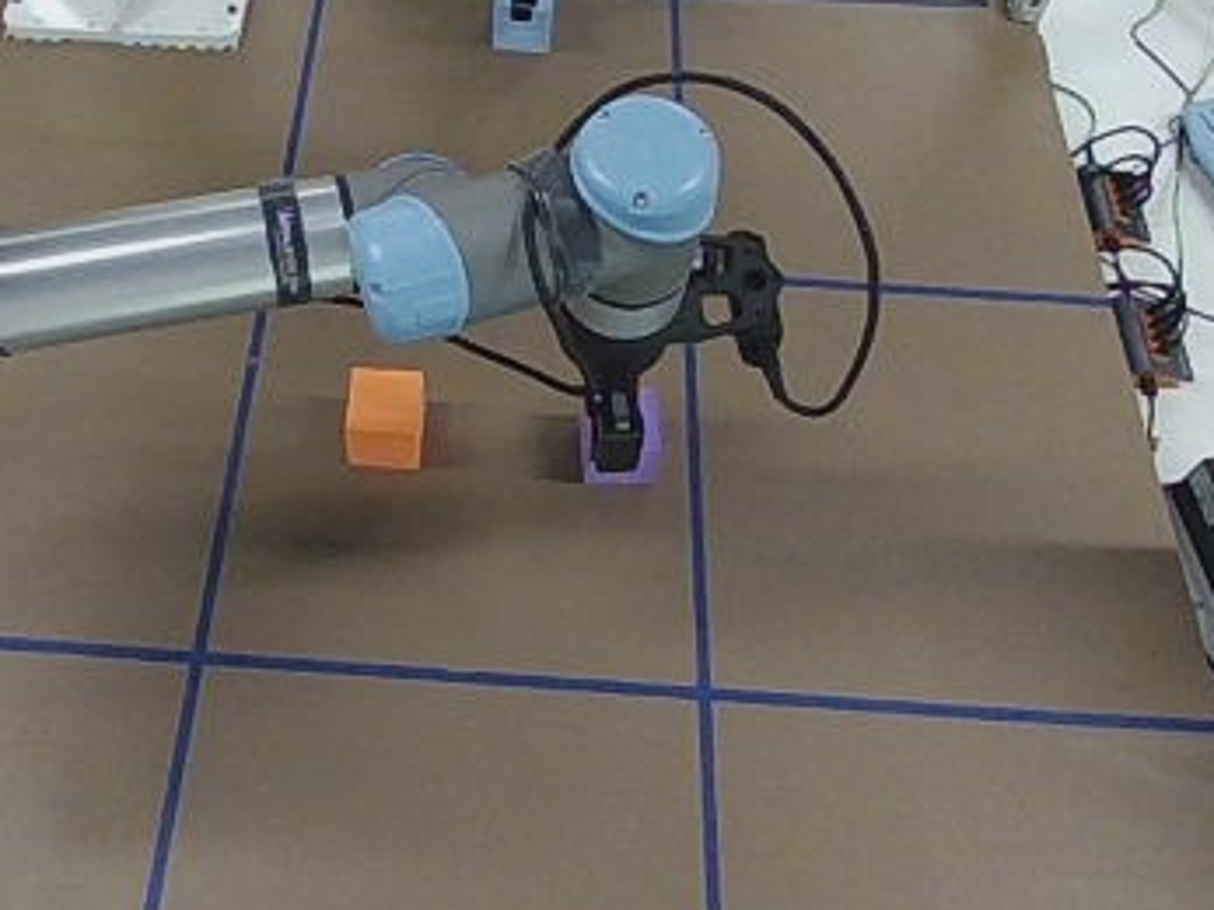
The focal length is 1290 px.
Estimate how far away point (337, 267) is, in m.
0.771
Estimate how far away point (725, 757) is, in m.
0.978
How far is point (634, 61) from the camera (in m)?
1.397
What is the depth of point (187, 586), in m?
1.056
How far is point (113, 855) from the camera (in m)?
0.938
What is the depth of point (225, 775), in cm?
96.9
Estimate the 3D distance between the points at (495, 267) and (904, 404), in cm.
64.0
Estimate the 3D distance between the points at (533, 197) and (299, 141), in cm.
70.8
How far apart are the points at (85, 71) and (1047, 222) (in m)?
0.999
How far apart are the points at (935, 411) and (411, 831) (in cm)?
58.1
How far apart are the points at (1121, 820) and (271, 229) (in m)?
0.762
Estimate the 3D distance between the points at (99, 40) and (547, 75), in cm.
48.6
